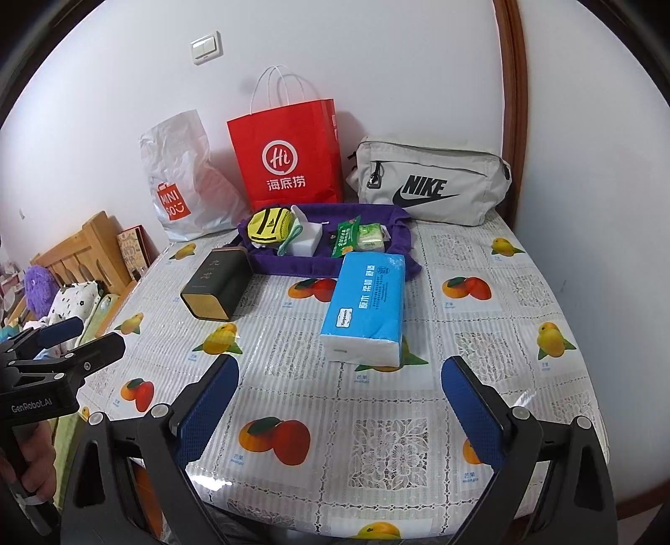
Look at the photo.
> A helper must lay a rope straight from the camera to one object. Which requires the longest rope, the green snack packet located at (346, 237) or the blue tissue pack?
the green snack packet
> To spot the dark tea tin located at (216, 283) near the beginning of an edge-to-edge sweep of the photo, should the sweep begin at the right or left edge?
left
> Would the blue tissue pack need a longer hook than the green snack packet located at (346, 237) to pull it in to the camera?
no
